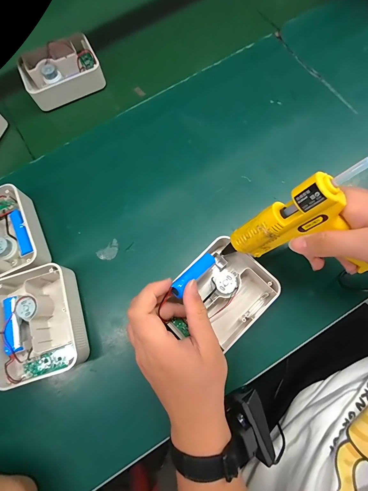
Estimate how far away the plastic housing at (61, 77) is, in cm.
44.9
